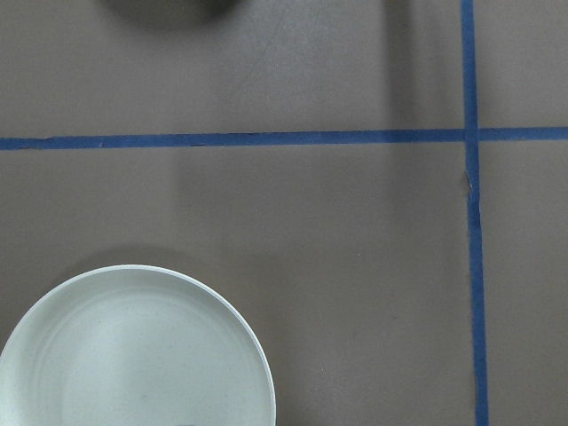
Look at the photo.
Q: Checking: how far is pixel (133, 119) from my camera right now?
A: 323 mm
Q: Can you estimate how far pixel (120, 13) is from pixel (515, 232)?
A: 353 mm
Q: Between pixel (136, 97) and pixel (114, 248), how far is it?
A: 120 mm
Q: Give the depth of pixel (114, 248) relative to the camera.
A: 323 mm
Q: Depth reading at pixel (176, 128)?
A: 322 mm
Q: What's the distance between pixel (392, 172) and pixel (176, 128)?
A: 172 mm
